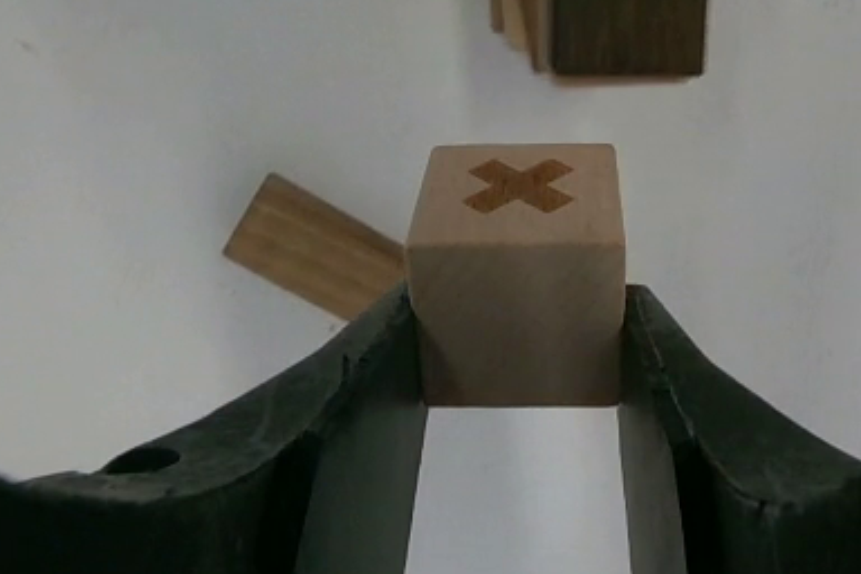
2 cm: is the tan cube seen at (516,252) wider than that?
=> Yes.
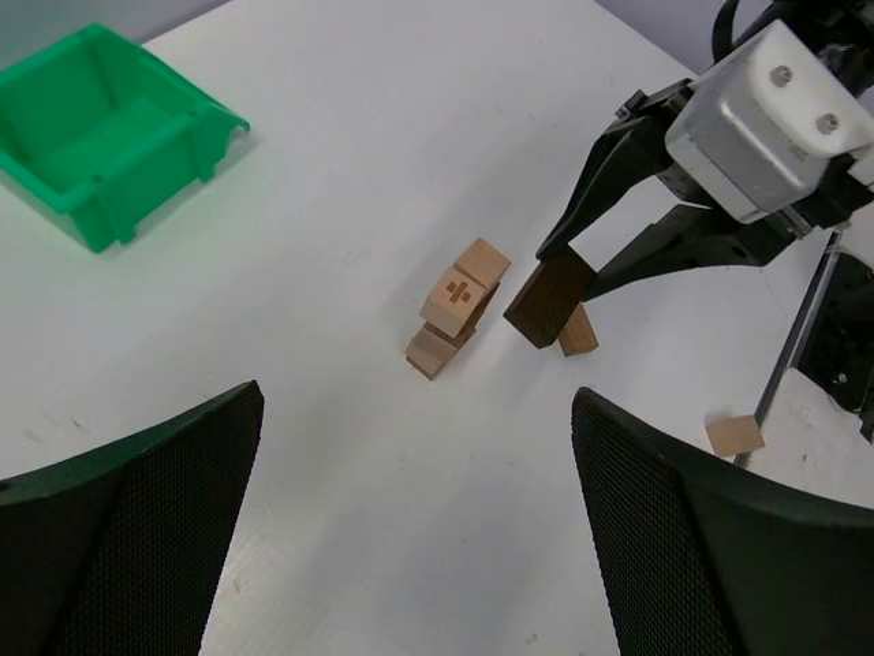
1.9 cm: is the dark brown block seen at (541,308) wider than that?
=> Yes.
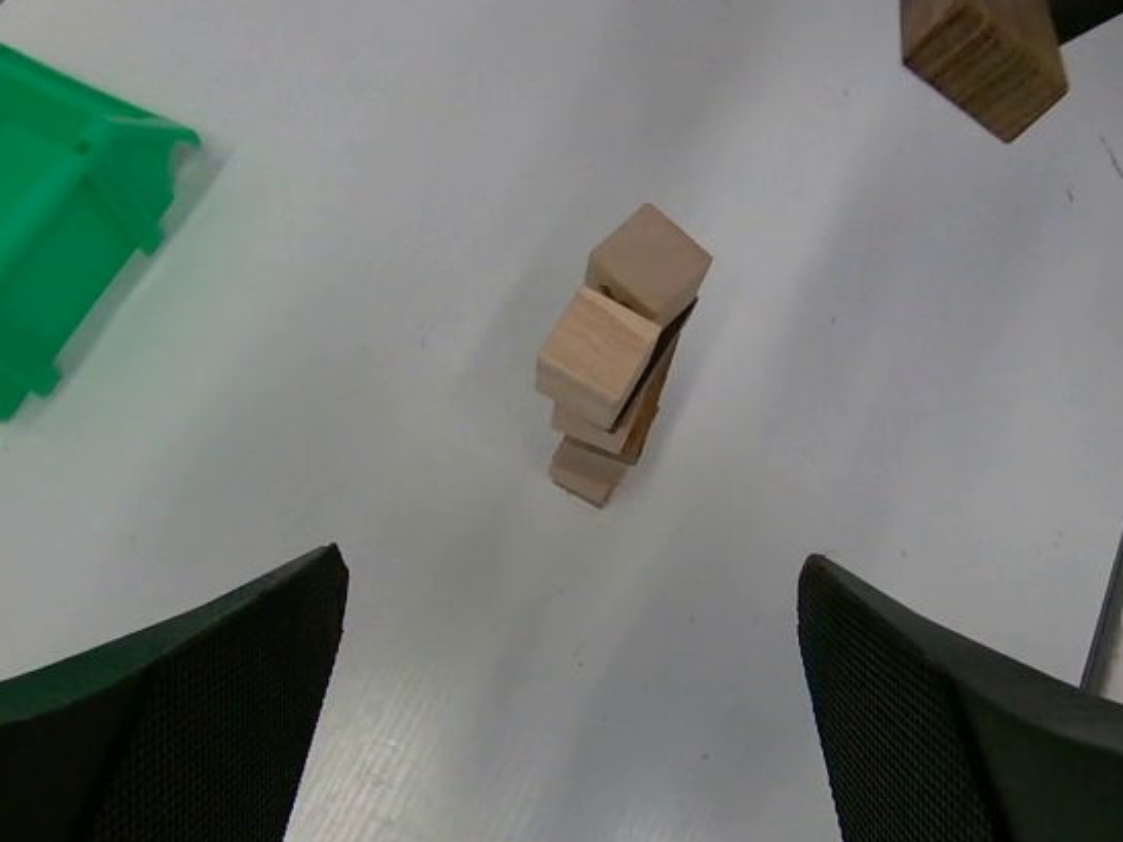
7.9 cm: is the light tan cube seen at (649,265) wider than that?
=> No.
